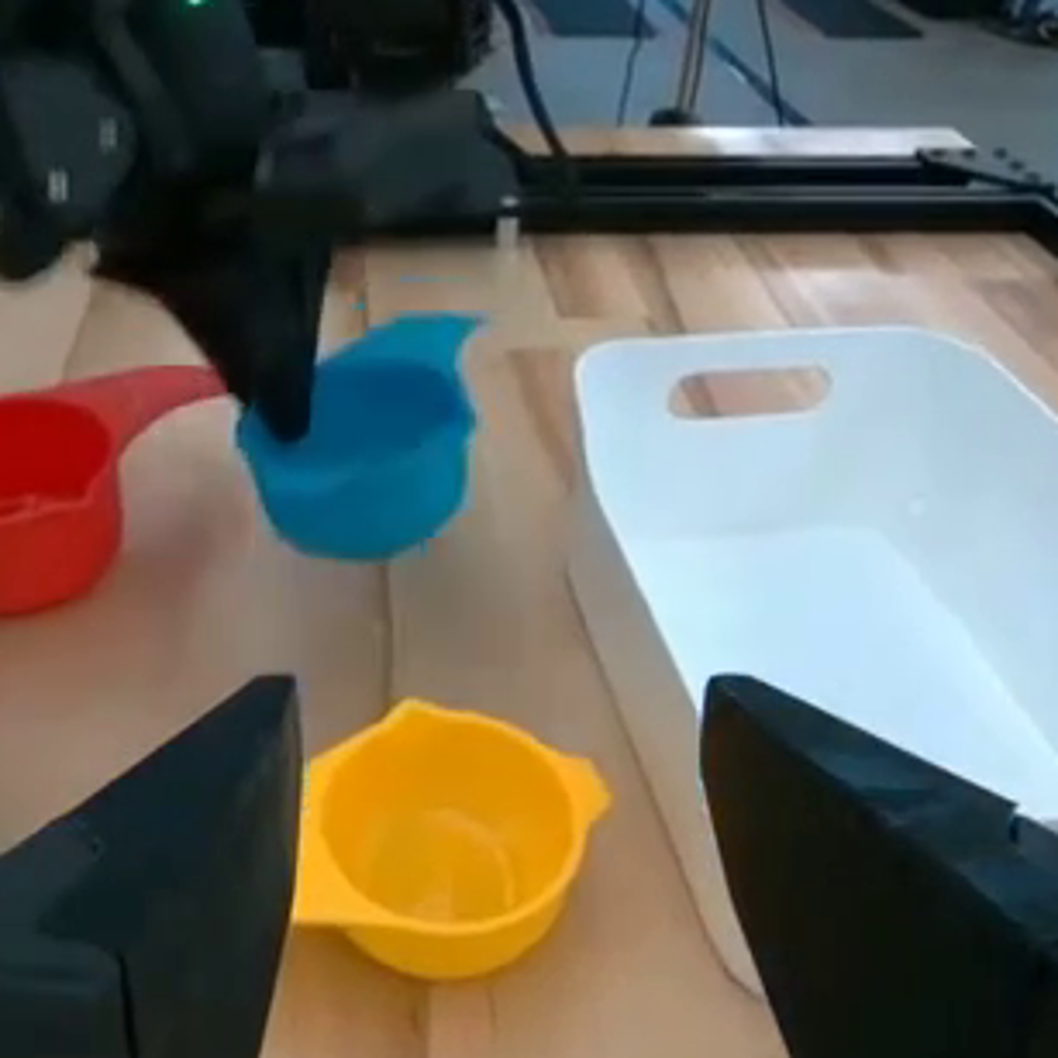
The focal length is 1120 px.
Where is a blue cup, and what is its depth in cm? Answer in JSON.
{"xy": [363, 487], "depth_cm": 33.6}
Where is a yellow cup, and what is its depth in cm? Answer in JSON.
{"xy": [446, 815], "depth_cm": 30.2}
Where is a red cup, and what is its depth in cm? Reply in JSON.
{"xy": [1, 484], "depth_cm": 40.2}
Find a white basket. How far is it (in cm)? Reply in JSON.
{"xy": [883, 549], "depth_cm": 41.1}
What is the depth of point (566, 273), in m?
0.610
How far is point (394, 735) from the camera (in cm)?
29.5
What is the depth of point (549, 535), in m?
0.424
